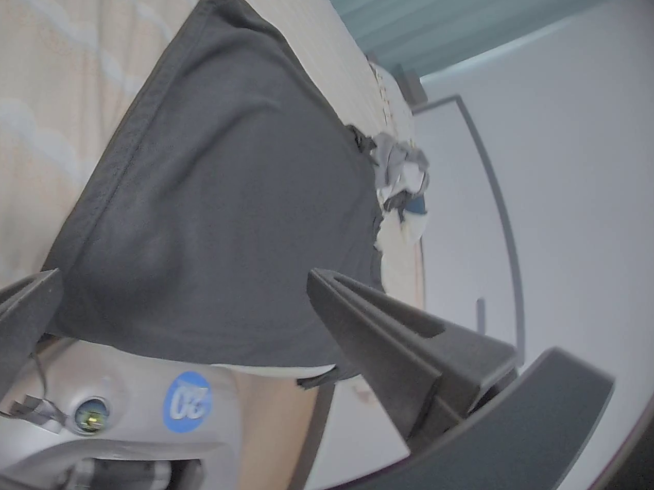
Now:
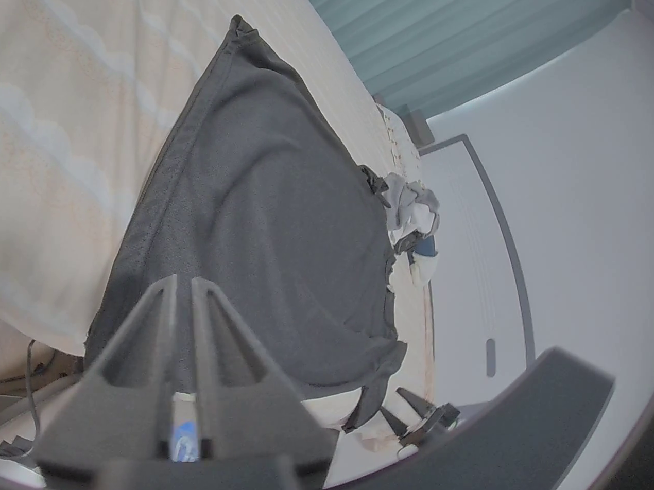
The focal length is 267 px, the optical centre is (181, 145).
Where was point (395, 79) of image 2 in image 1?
[389, 36]
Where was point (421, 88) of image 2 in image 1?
[415, 47]
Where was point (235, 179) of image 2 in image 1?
[206, 142]
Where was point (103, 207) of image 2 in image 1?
[70, 176]
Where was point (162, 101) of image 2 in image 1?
[129, 68]
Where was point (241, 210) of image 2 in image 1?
[213, 173]
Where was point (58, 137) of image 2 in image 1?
[23, 113]
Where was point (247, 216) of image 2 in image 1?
[220, 178]
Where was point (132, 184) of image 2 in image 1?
[98, 152]
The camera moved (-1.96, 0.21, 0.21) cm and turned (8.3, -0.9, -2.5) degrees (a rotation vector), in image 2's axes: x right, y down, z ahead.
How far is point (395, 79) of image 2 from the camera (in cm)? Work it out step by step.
Same point in image 1: (389, 36)
Lens distortion: too large to triangulate
Estimated depth ≈ 150.5 cm
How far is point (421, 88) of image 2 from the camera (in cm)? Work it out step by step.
Same point in image 1: (415, 47)
Lens distortion: too large to triangulate
Estimated depth ≈ 145.1 cm
